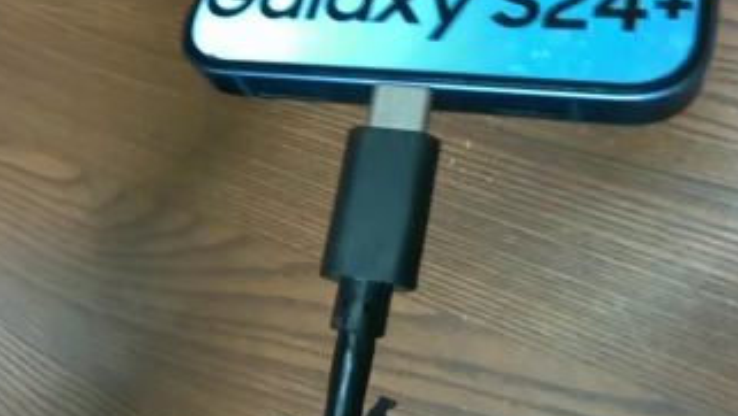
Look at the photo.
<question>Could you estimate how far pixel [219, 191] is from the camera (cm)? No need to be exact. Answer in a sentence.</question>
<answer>The range from the camera to pixel [219, 191] is 42 cm.</answer>
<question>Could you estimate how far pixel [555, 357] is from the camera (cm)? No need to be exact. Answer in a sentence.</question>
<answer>The range from the camera to pixel [555, 357] is 33 cm.</answer>
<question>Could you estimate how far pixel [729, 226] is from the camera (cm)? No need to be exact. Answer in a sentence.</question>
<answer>The range from the camera to pixel [729, 226] is 30 cm.</answer>
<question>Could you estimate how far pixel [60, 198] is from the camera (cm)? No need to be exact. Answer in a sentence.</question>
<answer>The range from the camera to pixel [60, 198] is 48 cm.</answer>
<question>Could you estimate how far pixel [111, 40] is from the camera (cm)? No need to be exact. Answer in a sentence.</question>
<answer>The range from the camera to pixel [111, 40] is 46 cm.</answer>
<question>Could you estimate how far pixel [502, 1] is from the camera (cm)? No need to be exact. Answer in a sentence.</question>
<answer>The range from the camera to pixel [502, 1] is 8 cm.</answer>
